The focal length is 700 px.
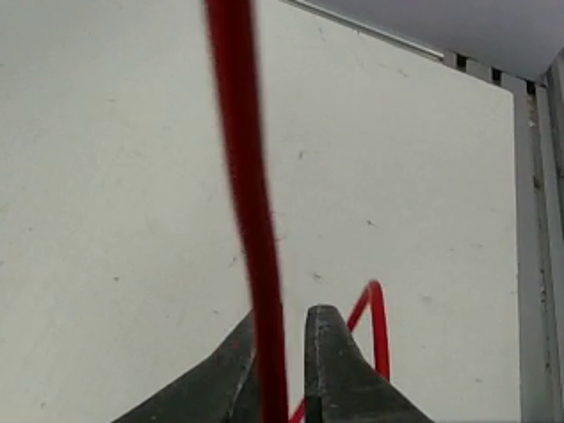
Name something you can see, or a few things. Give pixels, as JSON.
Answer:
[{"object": "cable", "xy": [235, 128]}]

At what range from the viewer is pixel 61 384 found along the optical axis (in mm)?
257

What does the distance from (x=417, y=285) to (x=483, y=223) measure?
0.071 meters

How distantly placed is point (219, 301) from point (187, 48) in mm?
181

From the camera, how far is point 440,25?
1.796ft

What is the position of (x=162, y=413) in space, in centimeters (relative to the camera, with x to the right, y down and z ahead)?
(-1.5, 2.5, 8.8)

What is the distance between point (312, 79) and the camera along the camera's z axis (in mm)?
434

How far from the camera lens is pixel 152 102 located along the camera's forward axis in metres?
0.378

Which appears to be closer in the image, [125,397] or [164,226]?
[125,397]

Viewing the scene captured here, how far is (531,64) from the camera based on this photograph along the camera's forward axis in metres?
0.555

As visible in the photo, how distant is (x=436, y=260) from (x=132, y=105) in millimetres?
177

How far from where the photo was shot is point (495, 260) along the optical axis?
1.205 feet

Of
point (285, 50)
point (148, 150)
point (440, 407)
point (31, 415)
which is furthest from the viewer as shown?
point (285, 50)

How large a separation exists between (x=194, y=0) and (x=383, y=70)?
0.130 meters

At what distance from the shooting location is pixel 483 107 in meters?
0.468

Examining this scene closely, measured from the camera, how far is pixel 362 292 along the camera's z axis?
0.326m

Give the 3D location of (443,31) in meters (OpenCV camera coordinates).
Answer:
(0.128, -0.142, 0.549)

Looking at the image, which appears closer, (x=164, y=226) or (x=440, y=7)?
(x=164, y=226)
